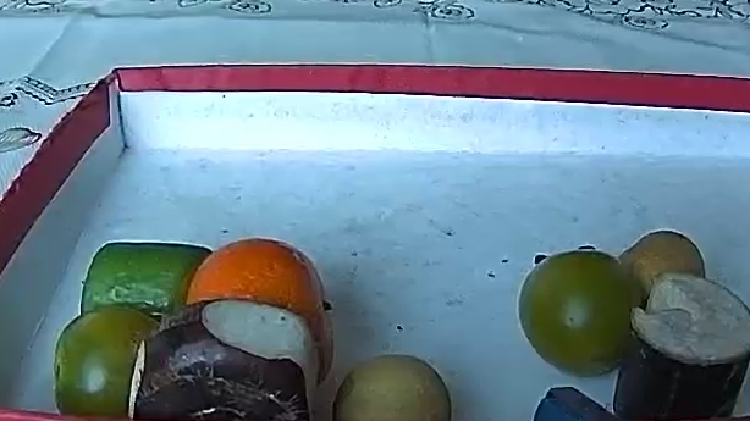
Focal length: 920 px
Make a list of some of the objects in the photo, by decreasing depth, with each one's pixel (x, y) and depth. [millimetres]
1. green cucumber piece: [154, 277]; 241 mm
2. green round fruit: [577, 305]; 228 mm
3. orange fruit: [273, 272]; 222 mm
4. green round fruit: [94, 355]; 214 mm

